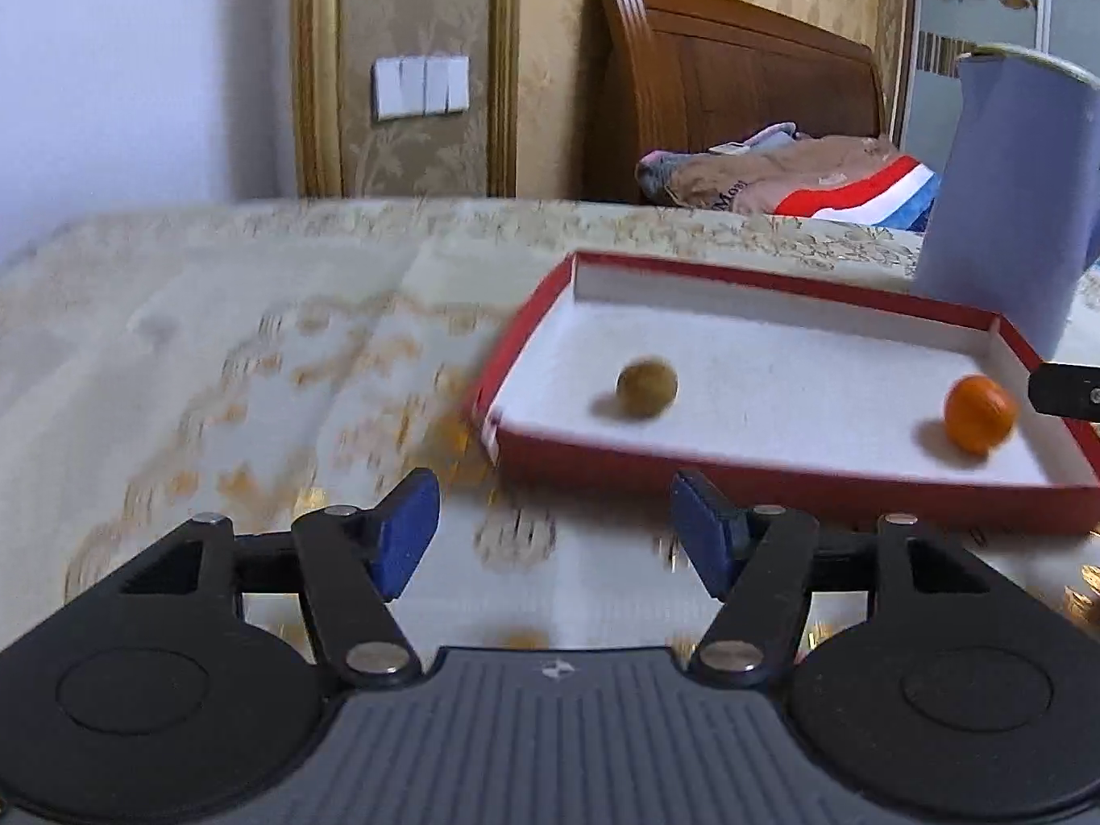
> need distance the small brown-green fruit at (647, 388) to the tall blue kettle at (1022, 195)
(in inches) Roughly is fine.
13
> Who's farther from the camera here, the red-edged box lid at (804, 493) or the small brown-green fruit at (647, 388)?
small brown-green fruit
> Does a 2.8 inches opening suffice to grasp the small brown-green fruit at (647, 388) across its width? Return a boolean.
True
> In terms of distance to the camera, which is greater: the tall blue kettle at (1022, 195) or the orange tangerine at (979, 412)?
tall blue kettle
